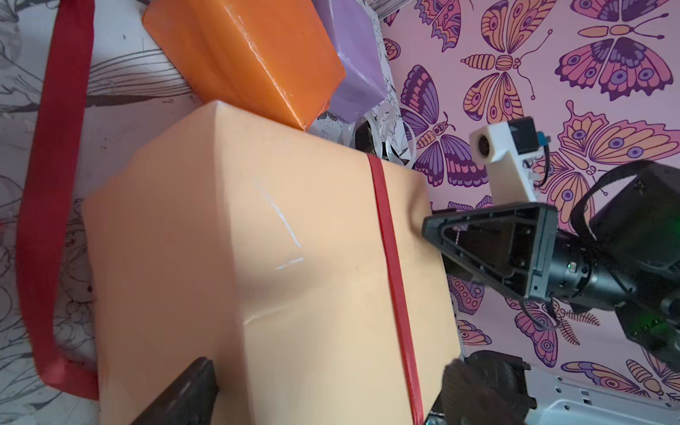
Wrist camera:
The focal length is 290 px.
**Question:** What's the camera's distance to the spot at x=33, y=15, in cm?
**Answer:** Roughly 16.7 cm.

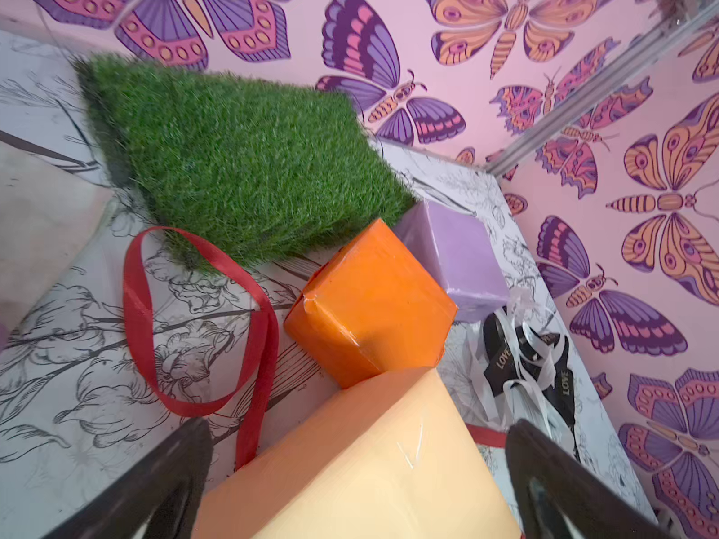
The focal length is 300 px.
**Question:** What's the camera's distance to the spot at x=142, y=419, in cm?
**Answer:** Roughly 22.3 cm.

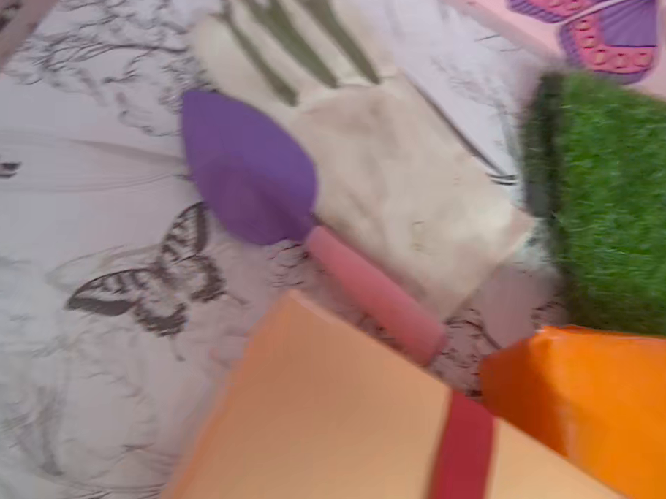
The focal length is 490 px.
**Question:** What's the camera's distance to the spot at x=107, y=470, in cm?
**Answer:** Roughly 25.0 cm.

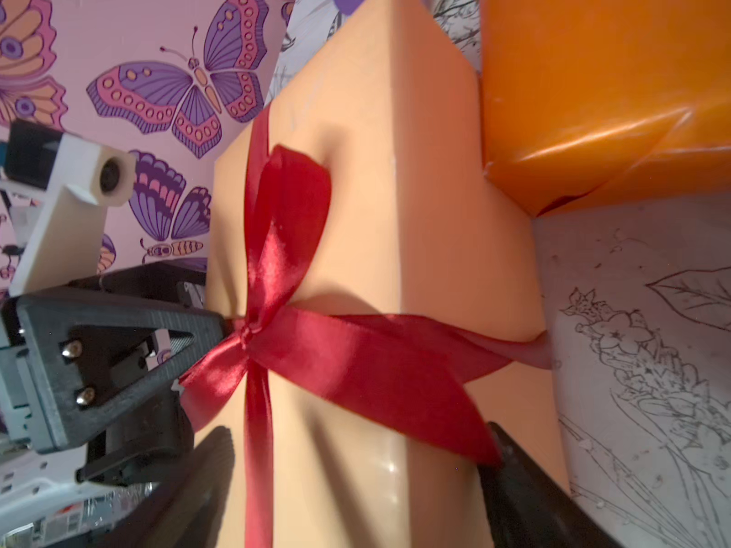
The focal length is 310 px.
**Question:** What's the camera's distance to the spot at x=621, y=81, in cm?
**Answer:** Roughly 10.3 cm.

